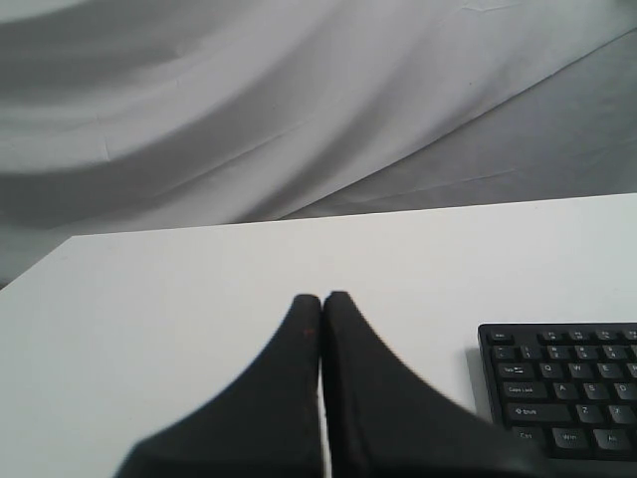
Distance of the spot at [144, 94] from the lens?
=> 102.3 centimetres
Any idea how far the spot at [576, 264] is from the spot at [386, 279]?
=> 18.6 centimetres
Distance, the keyboard at [567, 388] to the spot at [224, 351]?
=> 27.9 centimetres
In three-dimensional space, how far apart are the spot at [376, 139] and the spot at [518, 44]?
=> 33.4 centimetres
The spot at [81, 281] vs the keyboard at [567, 388], which is nearer the lens?
=> the keyboard at [567, 388]
